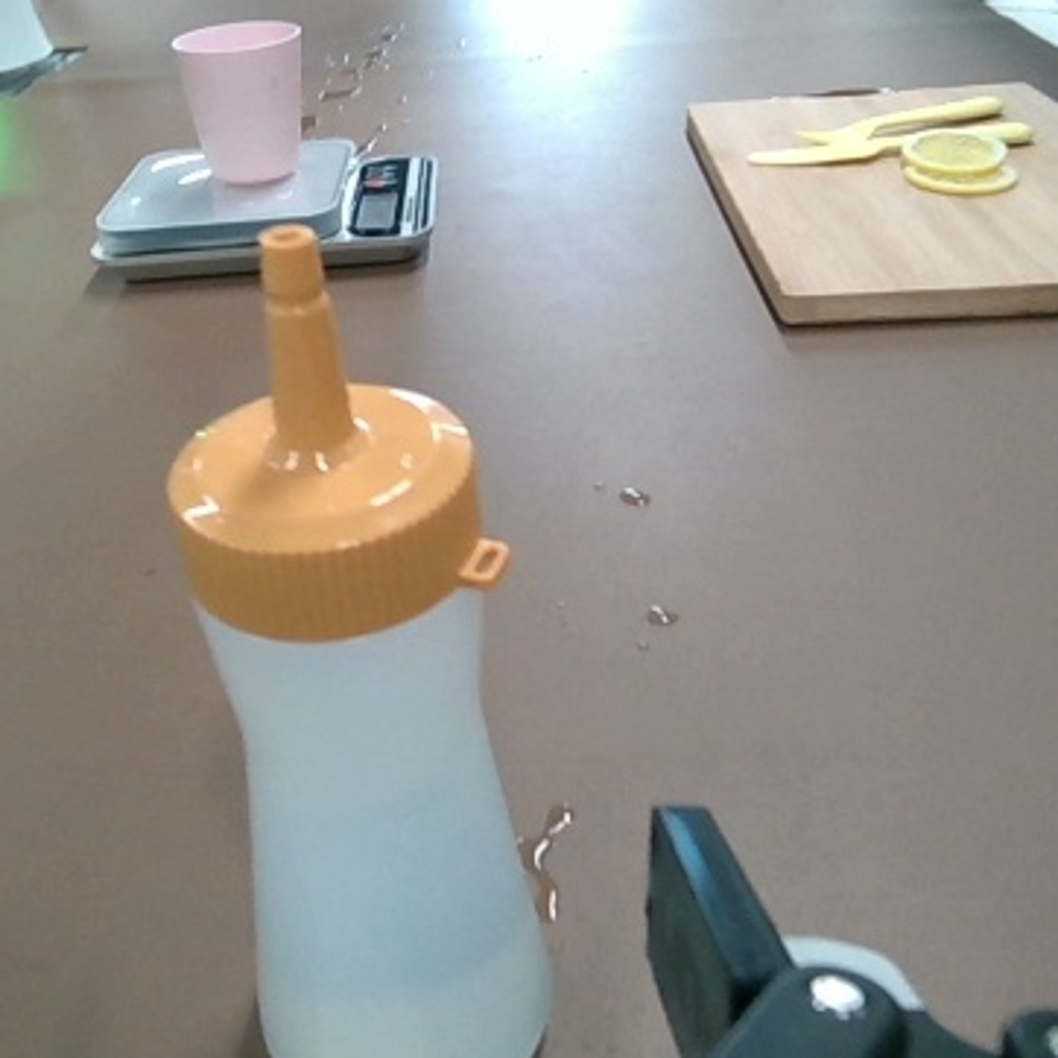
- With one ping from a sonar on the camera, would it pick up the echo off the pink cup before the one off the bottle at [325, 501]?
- No.
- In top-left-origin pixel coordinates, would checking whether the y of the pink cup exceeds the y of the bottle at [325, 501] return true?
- No.
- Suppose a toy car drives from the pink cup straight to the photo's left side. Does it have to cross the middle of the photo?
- No.
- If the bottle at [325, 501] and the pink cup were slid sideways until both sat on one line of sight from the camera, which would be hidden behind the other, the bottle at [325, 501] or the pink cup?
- The pink cup.
